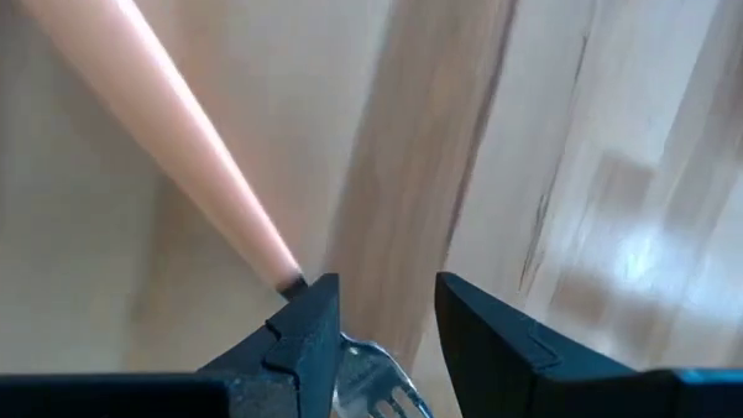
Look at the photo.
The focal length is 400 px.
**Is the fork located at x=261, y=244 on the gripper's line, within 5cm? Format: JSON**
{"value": true}

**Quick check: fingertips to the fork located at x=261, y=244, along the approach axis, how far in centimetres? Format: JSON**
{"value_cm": 1.2}

